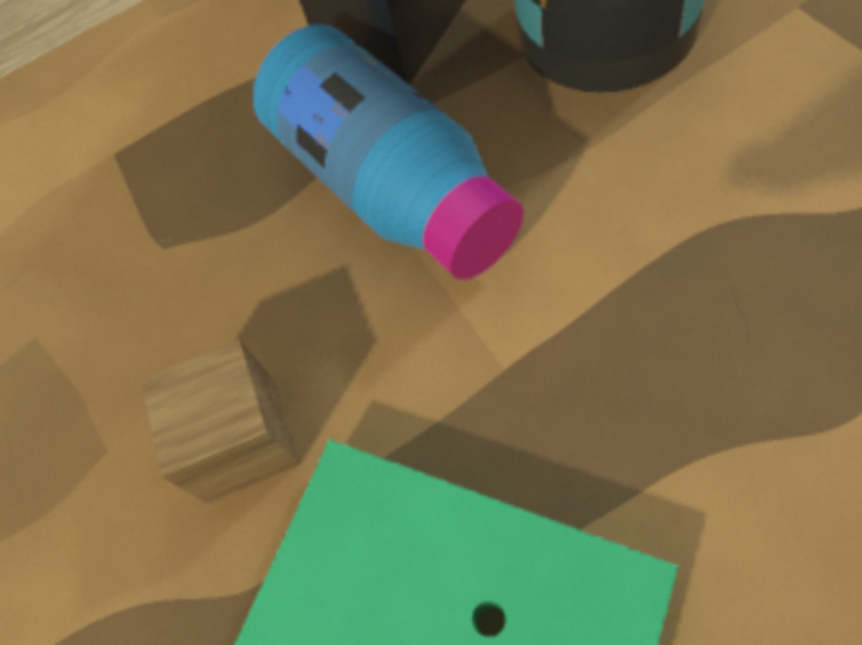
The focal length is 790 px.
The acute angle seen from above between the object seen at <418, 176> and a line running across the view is 50°.
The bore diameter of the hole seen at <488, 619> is 0.9 cm.
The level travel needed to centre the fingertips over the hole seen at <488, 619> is 2.4 cm.
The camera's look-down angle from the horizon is 62°.
